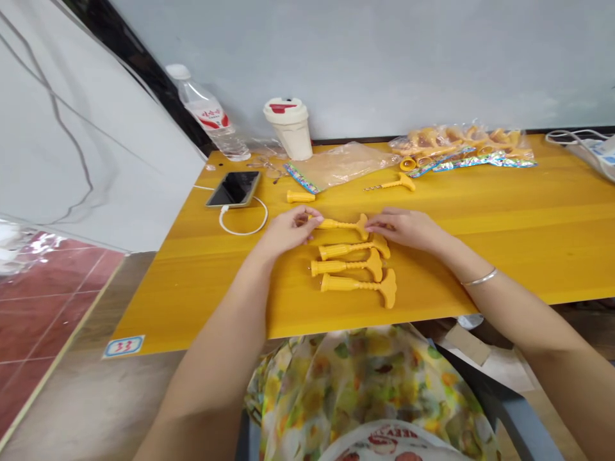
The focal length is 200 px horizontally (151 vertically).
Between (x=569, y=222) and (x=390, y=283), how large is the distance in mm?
396

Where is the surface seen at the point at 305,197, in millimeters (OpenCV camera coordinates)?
(-1, -92, 438)

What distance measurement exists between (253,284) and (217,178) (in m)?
0.392

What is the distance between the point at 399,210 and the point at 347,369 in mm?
393

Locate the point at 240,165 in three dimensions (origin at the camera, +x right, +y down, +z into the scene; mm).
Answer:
(-160, -218, 572)

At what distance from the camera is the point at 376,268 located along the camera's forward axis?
0.311m

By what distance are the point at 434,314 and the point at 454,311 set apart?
0.032 m

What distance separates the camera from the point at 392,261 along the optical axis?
0.315 metres

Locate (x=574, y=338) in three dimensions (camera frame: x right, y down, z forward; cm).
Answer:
(30.8, 17.0, 16.7)

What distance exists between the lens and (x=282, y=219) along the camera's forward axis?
0.332 m

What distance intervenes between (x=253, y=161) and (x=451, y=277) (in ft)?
1.869

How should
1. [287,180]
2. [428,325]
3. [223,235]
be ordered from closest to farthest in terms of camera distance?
[223,235], [287,180], [428,325]

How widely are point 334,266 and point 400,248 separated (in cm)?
12.4

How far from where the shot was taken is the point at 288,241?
0.317 m

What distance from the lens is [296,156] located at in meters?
0.539

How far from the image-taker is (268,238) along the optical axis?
1.047 ft

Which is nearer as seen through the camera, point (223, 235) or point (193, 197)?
point (223, 235)

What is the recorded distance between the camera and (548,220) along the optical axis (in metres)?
0.290

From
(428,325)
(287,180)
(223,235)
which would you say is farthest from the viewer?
(428,325)

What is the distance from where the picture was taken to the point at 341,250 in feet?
1.094

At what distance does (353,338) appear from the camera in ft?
1.252

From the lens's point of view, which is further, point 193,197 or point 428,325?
point 428,325
